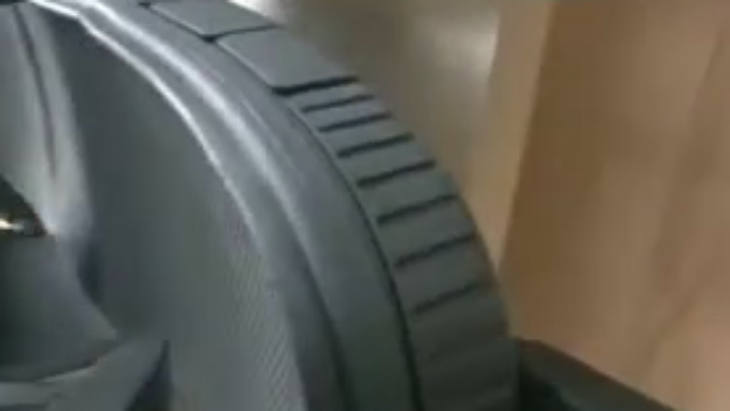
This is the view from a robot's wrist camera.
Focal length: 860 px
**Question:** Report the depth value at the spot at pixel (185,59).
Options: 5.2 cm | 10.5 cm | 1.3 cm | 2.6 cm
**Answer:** 10.5 cm

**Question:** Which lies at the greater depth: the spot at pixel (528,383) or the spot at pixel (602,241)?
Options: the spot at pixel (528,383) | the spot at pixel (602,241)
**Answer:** the spot at pixel (602,241)

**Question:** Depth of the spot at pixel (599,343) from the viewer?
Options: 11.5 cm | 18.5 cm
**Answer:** 18.5 cm

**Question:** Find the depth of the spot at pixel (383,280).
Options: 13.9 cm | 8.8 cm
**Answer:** 8.8 cm

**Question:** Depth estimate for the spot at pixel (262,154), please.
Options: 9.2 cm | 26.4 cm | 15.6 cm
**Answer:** 9.2 cm

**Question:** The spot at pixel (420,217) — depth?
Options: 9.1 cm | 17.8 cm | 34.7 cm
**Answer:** 9.1 cm

